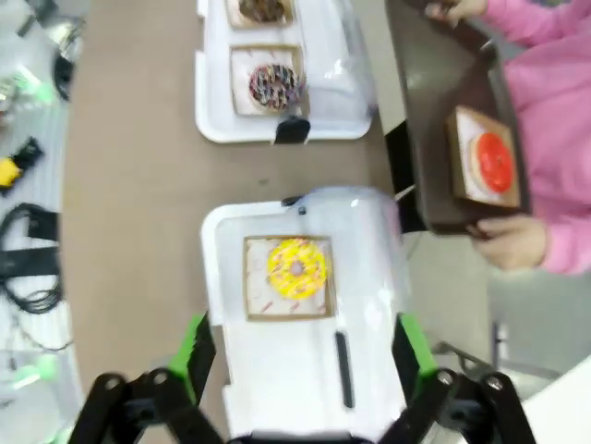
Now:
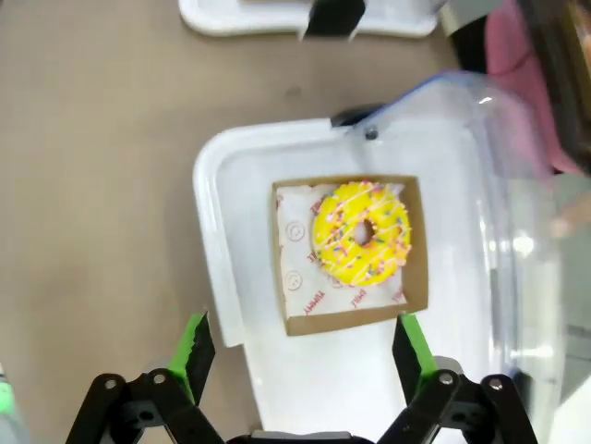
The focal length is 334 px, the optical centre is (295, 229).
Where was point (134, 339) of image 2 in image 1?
[160, 318]
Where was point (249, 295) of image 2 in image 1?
[229, 298]
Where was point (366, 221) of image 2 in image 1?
[298, 261]
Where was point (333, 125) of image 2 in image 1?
[282, 205]
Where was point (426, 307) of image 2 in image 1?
[333, 316]
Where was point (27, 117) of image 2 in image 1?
[102, 181]
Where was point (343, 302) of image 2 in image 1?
[284, 308]
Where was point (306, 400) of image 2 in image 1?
[258, 367]
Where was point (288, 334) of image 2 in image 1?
[248, 320]
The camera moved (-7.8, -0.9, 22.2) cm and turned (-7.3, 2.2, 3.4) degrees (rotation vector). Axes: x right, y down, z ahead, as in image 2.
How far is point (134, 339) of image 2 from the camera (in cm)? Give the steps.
Match in image 1: (160, 318)
Lens distortion: too large to triangulate
Depth ≈ 26.7 cm
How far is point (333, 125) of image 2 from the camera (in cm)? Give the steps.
Match in image 1: (282, 205)
Lens distortion: small
Corrected for the turn = (282, 205) rotated by (7.3, -2.2, -3.4) degrees = (266, 163)
Shift in x = 266 - 333 = -67 px
Pixels from centre = 266 - 295 = -29 px
Depth = (focal length × move right - pixels from centre × move ahead) / shift = (334 × (-7.8) - (-29) × 22.2) / (-67) = (-2605.2 - (-643.8)) / (-67) = -1961.4 / (-67) = 29.3 cm
